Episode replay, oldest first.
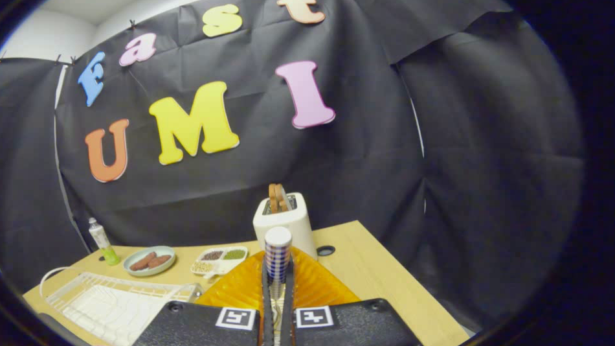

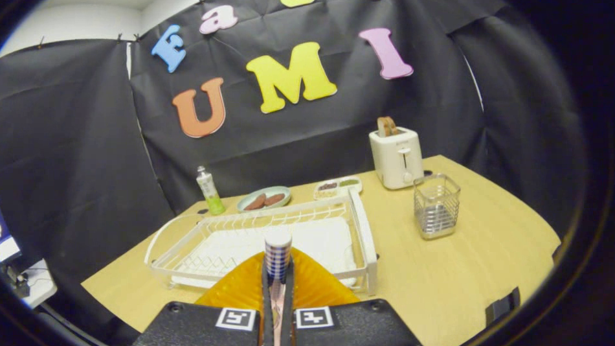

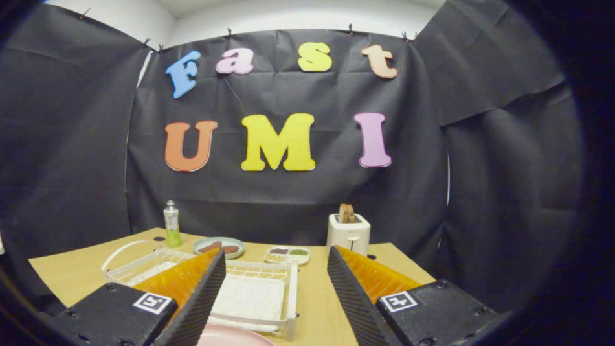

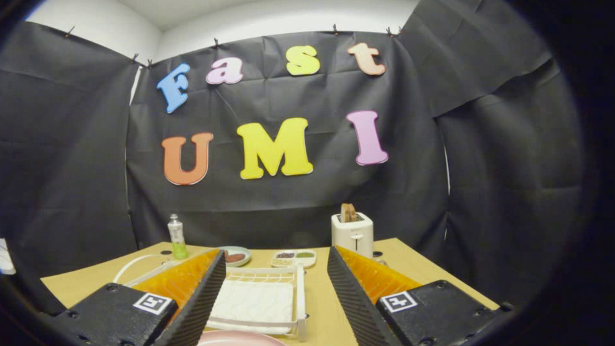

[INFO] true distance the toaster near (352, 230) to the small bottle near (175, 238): 63.7 centimeters.
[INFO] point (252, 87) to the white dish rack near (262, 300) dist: 107.9 centimeters.
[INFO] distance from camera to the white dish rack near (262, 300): 38.4 centimeters.
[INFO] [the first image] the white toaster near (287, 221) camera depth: 41.8 centimeters.
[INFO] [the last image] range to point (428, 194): 94.0 centimeters.
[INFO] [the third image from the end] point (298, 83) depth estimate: 82.9 centimeters.
